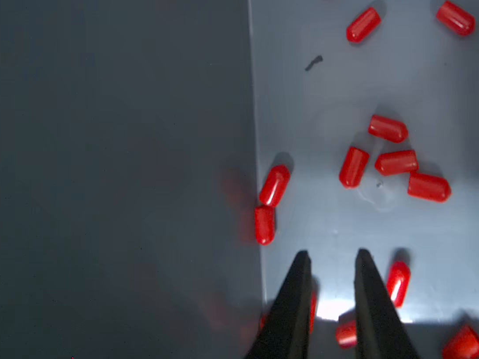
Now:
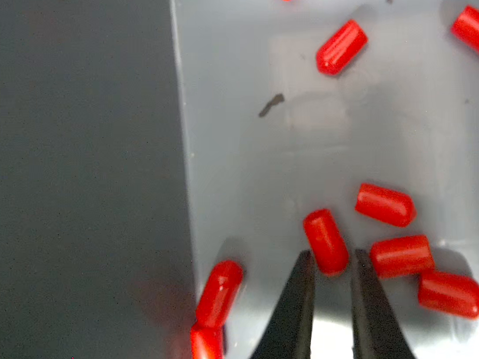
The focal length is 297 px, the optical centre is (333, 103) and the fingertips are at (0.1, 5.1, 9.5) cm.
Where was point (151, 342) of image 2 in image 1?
[226, 214]
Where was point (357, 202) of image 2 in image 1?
[369, 126]
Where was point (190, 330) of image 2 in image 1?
[254, 209]
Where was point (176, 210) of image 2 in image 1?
[248, 130]
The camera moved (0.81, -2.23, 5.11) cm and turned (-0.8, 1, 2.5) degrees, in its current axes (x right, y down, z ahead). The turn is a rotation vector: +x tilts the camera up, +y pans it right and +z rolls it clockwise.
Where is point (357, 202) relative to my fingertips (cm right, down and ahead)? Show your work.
In image 1: (369, 126)
Lens distortion: small
Without the rotation = (369, 126) rotated by (0.8, -1, -2.5) degrees = (365, 120)
Parallax in y = 120 - 202 = -82 px
Pixels from centre = 120 - 103 = 17 px
Depth = (focal length × move down - pixels from centre × move ahead) / parallax = (297 × (-2.23) - 17 × 5.11) / (-82) = (-662.31 - 86.87) / (-82) = -749.18 / (-82) = 9.1 cm
Right of the camera ≈ 0.7 cm
Down from the camera ≈ 2.8 cm
From the fingertips = (right, down, depth) - fingertips = (0.7, 2.8, 9.1) - (0.1, 5.1, 9.5) = (0.6, -2.3, -0.4) cm
Would the fingertips close on that exact spot? no
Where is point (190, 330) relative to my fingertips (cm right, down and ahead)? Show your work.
In image 1: (254, 209)
Lens distortion: small
Without the rotation = (254, 209) rotated by (0.8, -1, -2.5) degrees = (253, 208)
Parallax in y = 208 - 330 = -122 px
Pixels from centre = 208 - 103 = 105 px
Depth = (focal length × move down - pixels from centre × move ahead) / parallax = (297 × (-2.23) - 105 × 5.11) / (-122) = (-662.31 - 536.55) / (-122) = -1198.86 / (-122) = 9.8 cm
Right of the camera ≈ -4.8 cm
Down from the camera ≈ 7.1 cm
From the fingertips = (right, down, depth) - fingertips = (-4.8, 7.1, 9.8) - (0.1, 5.1, 9.5) = (-4.9, 2.0, 0.3) cm
Would the fingertips close on that exact spot? no
